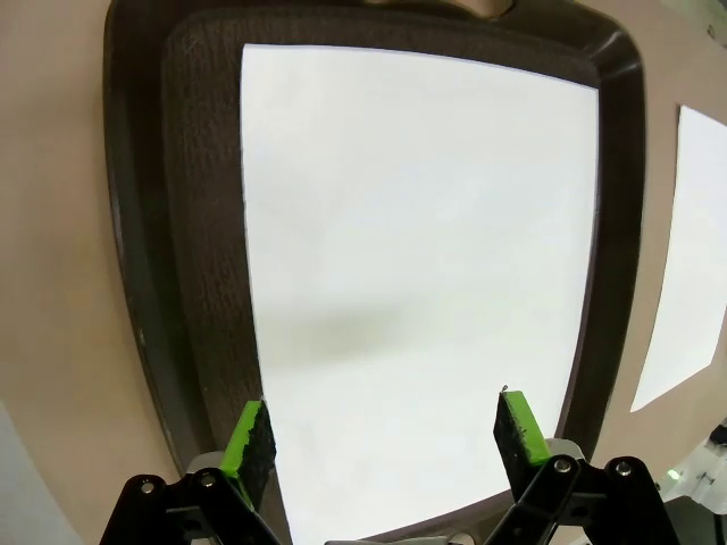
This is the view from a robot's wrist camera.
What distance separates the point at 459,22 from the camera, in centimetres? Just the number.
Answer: 17.6
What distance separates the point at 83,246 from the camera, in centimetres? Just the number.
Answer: 15.5
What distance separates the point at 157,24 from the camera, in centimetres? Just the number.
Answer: 13.3
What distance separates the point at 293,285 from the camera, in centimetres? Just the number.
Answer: 18.8
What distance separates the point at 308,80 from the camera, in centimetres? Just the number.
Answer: 16.4
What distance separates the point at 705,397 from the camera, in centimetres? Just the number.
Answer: 43.1
